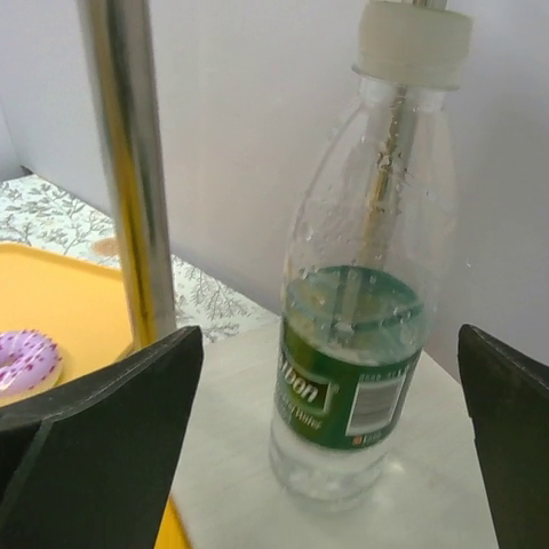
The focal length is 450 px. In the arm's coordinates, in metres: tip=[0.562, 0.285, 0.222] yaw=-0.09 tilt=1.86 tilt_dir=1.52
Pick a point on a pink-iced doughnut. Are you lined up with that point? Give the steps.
Pink-iced doughnut: at (10, 365)
Spot straight below the gripper: (297, 538)
Gap right in the image: about -0.218 m
Gap up in the image: about 0.123 m
Image right, in the arm's axes = (cos(yaw), sin(yaw)) = (cos(-0.09), sin(-0.09)) = (0.996, -0.090)
Image up, in the arm's axes = (-sin(yaw), cos(yaw)) = (0.090, 0.996)
Move = gap right * image right + gap up * image up = -0.218 * (0.996, -0.090) + 0.123 * (0.090, 0.996) = (-0.206, 0.142) m
Target = tip + move = (0.562, 0.285) + (-0.206, 0.142) = (0.356, 0.427) m
Distance to move = sqrt((-0.206)^2 + 0.142^2) = 0.250 m
Lined up (within 0.02 m)? 0.250 >= 0.02, so no
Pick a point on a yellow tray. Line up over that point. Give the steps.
Yellow tray: at (21, 286)
Spot straight below the gripper: (297, 538)
Gap right in the image: about -0.284 m
Gap up in the image: about 0.243 m
Image right, in the arm's axes = (cos(yaw), sin(yaw)) = (cos(-0.09), sin(-0.09)) = (0.996, -0.090)
Image up, in the arm's axes = (-sin(yaw), cos(yaw)) = (0.090, 0.996)
Move = gap right * image right + gap up * image up = -0.284 * (0.996, -0.090) + 0.243 * (0.090, 0.996) = (-0.261, 0.268) m
Target = tip + move = (0.562, 0.285) + (-0.261, 0.268) = (0.301, 0.553) m
Distance to move = sqrt((-0.261)^2 + 0.268^2) = 0.374 m
Lined up before moving (within 0.02 m)? 0.374 >= 0.02, so no
